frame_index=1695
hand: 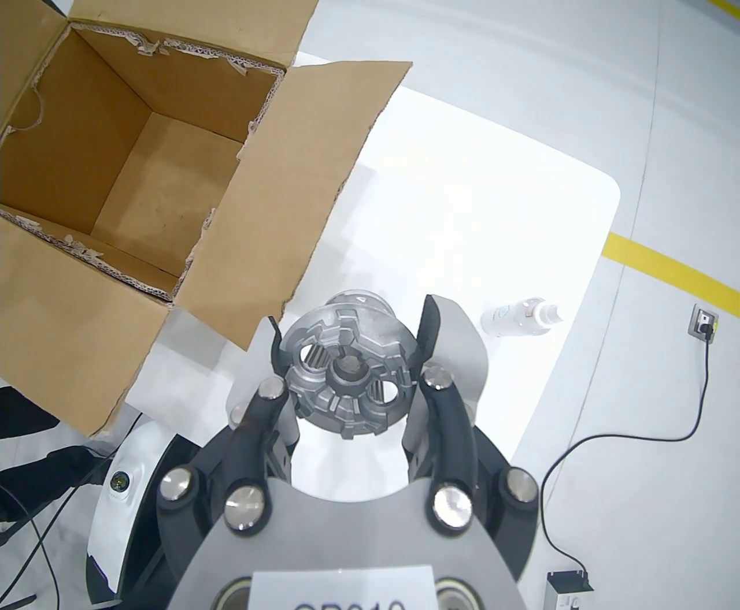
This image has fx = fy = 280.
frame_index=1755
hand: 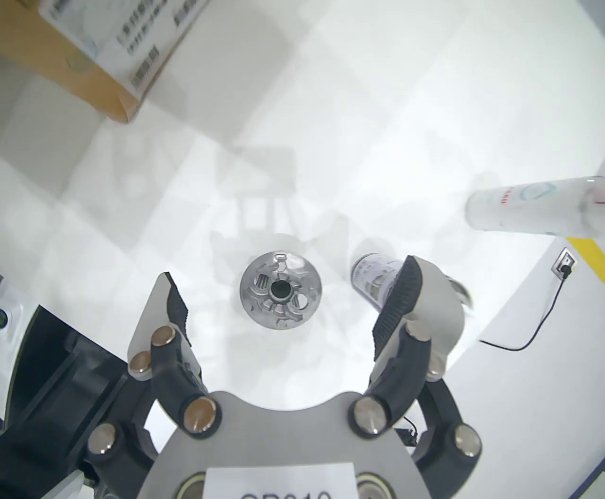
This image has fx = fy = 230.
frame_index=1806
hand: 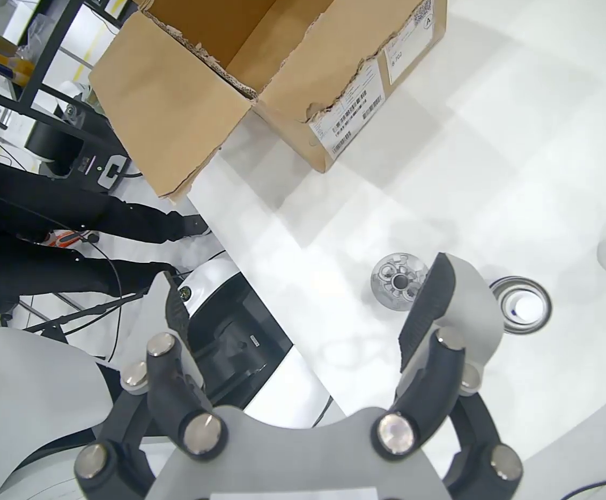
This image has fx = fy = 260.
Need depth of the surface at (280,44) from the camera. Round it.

approximately 0.42 metres

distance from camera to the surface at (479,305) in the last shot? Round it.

approximately 0.09 metres

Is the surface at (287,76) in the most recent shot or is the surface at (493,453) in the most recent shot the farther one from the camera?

the surface at (287,76) in the most recent shot

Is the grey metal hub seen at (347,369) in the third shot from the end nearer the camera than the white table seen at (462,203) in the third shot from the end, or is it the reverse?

the grey metal hub

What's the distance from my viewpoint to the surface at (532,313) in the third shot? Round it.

approximately 0.18 metres

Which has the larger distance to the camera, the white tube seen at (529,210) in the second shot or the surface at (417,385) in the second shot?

the white tube seen at (529,210) in the second shot

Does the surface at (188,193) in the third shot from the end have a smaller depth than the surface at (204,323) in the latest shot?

yes

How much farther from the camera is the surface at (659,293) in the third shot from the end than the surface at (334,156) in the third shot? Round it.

0.55 metres

